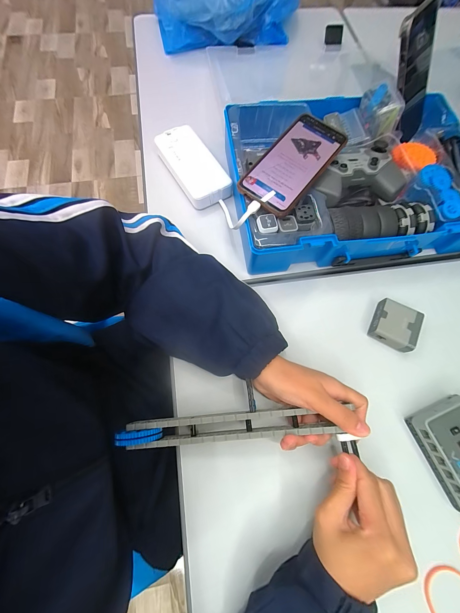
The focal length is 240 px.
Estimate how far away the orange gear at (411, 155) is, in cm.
35.8
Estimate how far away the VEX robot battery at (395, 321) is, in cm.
32.4
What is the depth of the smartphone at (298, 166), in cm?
31.7
